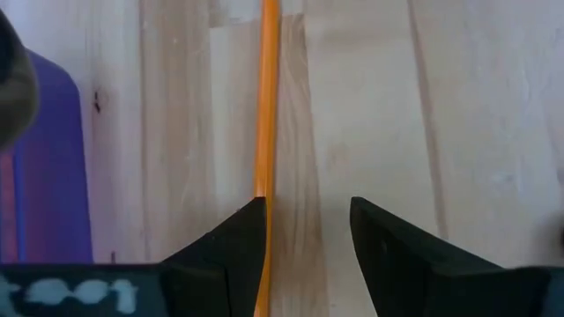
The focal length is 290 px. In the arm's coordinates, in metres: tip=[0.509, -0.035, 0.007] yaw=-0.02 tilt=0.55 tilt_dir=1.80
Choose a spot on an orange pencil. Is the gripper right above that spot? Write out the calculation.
Orange pencil: pixel (265, 161)
Where the gripper would land: (311, 211)
Offset right in the image ~ -0.017 m
Offset up in the image ~ 0.020 m
Image right, in the arm's axes = (cos(yaw), sin(yaw)) = (cos(-0.02), sin(-0.02)) = (1.000, -0.020)
Image up, in the arm's axes = (-sin(yaw), cos(yaw)) = (0.020, 1.000)
Move = offset right * image right + offset up * image up = -0.017 * (1.000, -0.020) + 0.020 * (0.020, 1.000) = (-0.017, 0.020) m
Goal = tip + move = (0.509, -0.035) + (-0.017, 0.020) = (0.492, -0.015) m
Length of the move = sqrt((-0.017)**2 + 0.020**2) = 0.026 m
Lined up (within 0.02 m)? 0.026 >= 0.02, so no
